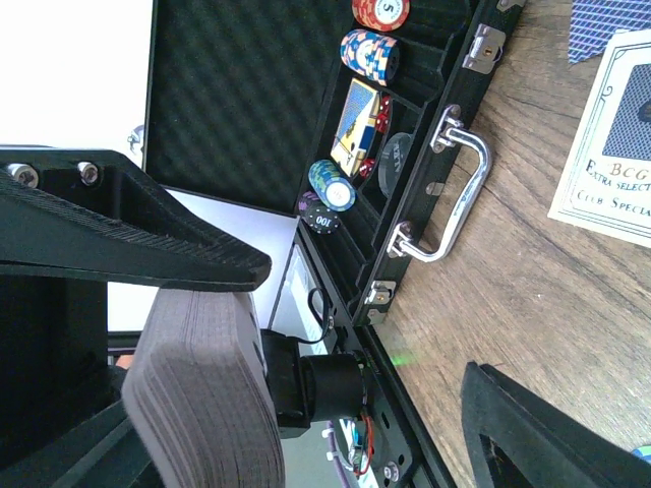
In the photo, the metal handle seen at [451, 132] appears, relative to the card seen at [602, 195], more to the left.
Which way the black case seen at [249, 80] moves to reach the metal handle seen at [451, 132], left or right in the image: right.
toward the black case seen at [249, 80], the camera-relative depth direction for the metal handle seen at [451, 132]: farther
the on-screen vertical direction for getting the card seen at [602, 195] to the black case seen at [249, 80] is up
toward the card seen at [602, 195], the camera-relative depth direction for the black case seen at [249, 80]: closer
